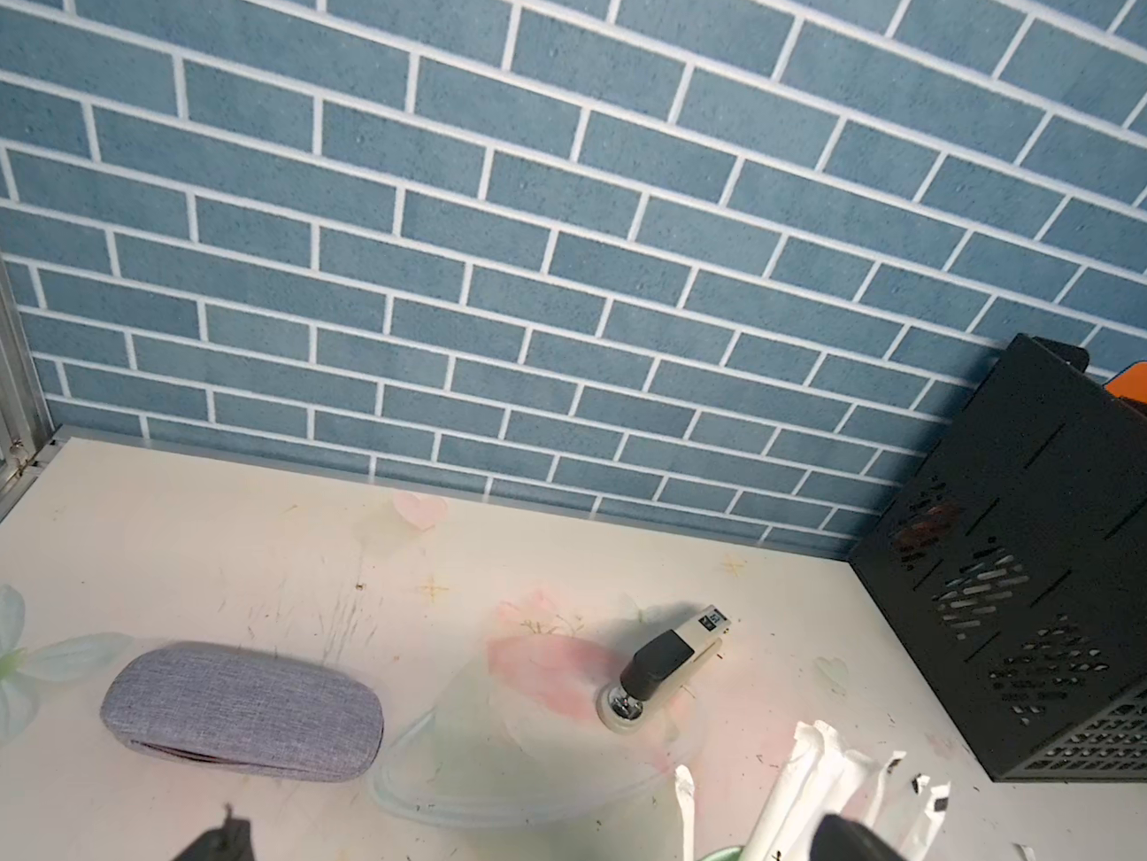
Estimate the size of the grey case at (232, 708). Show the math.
True size: about 16.0 cm
Edges: (111, 687), (381, 734)
Size in pixels = sqrt((381 - 111)^2 + (734 - 687)^2) = 274 px
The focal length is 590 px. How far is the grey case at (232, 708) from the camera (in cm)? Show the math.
Depth = focal length * true size / size in pixels = 590 * 16.0 / 274 = 34.5 cm
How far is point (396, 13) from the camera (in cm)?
39.0
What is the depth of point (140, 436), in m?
0.570
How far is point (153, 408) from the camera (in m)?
0.554
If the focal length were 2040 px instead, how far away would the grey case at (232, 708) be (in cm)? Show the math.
Depth = focal length * true size / size in pixels = 2040 * 16.0 / 274 = 119.1 cm
